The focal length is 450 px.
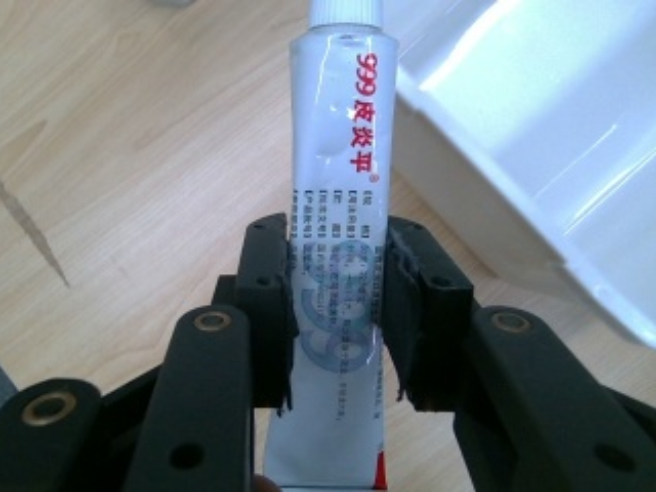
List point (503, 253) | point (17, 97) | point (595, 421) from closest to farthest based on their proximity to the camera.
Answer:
point (595, 421) → point (503, 253) → point (17, 97)

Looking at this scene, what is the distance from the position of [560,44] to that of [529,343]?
0.911 feet

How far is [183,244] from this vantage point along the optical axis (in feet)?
0.91

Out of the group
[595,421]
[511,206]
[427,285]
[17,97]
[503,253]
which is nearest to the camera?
[595,421]

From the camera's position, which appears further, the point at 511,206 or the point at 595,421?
the point at 511,206

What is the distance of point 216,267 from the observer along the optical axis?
278 mm

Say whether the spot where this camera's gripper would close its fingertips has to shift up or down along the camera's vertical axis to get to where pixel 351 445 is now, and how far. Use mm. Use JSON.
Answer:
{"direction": "down", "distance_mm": 34}

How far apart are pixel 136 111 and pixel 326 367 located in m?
0.25

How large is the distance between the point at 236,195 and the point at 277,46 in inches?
3.86

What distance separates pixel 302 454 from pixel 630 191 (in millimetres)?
279

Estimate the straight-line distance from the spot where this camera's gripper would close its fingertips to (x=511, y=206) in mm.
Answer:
82

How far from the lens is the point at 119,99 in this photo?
27.6 centimetres

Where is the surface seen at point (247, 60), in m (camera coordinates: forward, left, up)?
(0.278, 0.052, 0.118)

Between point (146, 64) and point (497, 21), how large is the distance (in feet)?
0.73

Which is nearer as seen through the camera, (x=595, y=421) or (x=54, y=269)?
(x=595, y=421)

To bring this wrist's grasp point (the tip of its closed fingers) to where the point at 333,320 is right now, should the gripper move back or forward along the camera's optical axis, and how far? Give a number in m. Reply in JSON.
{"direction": "back", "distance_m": 0.021}

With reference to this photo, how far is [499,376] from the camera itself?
0.213ft

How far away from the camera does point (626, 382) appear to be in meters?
0.29

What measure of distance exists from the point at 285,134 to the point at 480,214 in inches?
5.09

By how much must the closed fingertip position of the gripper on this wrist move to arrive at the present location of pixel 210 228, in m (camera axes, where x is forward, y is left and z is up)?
(0.164, 0.075, 0.019)

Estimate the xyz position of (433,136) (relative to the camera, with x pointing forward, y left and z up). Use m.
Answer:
(0.163, -0.037, 0.039)

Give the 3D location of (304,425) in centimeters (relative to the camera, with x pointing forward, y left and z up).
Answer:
(9.3, 0.5, -3.7)

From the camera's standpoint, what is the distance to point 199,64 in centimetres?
27.7

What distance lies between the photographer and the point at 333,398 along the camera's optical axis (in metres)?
0.09

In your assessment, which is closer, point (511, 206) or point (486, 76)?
point (511, 206)

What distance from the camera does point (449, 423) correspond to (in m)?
0.28

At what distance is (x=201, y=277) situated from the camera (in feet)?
0.91
